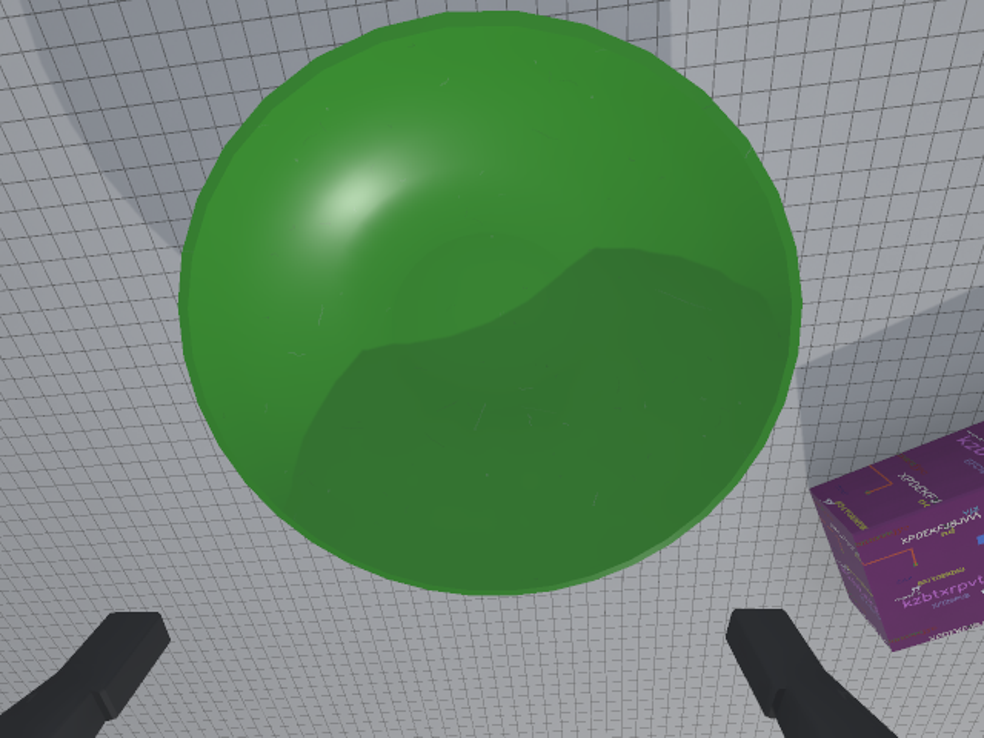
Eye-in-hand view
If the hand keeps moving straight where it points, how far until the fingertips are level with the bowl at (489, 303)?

about 11.8 centimetres

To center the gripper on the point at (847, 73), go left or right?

right

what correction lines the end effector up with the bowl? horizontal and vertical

0.7 centimetres to the right, then 3.1 centimetres up

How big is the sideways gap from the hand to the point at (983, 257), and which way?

19.7 centimetres to the right

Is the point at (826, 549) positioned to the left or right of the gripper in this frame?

right

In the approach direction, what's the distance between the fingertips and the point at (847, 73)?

about 11.9 centimetres

